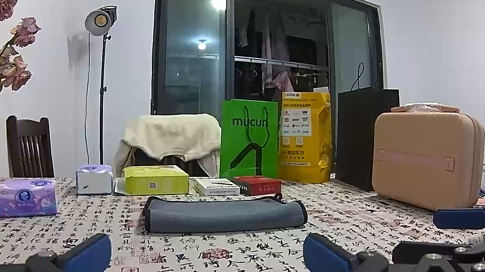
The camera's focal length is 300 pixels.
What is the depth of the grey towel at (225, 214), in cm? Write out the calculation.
Real span ≈ 29.6 cm
Edges: (143, 215), (307, 214)
Span in the image = √((307 - 143)² + (215 - 214)²) = 164 px
Distance = focal length · real span / span in the image = 300 · 29.6 / 164 = 54.1 cm
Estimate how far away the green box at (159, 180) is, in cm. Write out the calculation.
Real span ≈ 17.4 cm
Edges: (123, 181), (188, 180)
Span in the image = √((188 - 123)² + (181 - 180)²) = 65 px
Distance = focal length · real span / span in the image = 300 · 17.4 / 65 = 80.3 cm
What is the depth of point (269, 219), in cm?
52.8
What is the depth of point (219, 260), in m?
0.401
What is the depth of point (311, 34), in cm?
334.9
